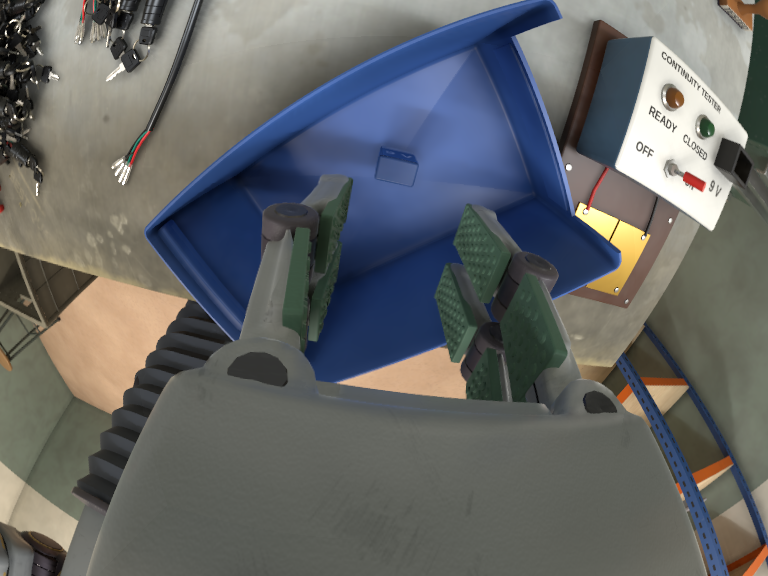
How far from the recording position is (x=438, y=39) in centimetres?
10.7

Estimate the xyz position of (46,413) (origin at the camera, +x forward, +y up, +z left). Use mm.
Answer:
(1575, -1143, 3072)

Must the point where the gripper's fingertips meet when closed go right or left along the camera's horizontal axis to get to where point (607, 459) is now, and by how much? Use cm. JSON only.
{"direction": "right", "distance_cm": 2.6}

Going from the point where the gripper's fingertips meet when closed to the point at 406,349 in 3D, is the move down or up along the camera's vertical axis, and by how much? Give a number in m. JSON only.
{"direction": "down", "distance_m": 0.049}

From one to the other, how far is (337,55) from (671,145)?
26.1 centimetres

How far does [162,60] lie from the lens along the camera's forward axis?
0.182m

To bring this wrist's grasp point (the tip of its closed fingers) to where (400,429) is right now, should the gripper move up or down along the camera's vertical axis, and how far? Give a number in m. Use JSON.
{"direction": "down", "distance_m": 0.028}

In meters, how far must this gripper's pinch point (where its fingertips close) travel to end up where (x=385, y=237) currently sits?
0.153

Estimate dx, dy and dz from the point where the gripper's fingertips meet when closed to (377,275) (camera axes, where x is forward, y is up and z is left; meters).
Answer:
(0.153, 0.000, 0.012)

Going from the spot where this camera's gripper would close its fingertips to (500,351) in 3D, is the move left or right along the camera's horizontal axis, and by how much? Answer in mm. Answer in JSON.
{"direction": "right", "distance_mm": 33}

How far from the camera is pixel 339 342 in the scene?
0.766ft

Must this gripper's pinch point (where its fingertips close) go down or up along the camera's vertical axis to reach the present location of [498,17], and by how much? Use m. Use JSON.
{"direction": "up", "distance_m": 0.104}

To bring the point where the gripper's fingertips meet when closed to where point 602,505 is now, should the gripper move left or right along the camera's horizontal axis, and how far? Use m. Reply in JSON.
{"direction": "right", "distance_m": 0.022}

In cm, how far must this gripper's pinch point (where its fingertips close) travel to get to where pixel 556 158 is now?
13.5

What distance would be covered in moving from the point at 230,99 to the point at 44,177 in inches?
12.06

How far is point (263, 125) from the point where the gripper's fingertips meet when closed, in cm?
8.1

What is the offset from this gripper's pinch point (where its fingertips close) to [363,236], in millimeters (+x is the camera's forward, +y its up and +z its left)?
(149, 34, 24)

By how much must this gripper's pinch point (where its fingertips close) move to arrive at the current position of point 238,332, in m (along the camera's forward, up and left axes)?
(0.061, -0.040, 0.099)

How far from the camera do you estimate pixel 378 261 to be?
29.1cm

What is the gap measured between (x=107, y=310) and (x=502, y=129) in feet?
6.695
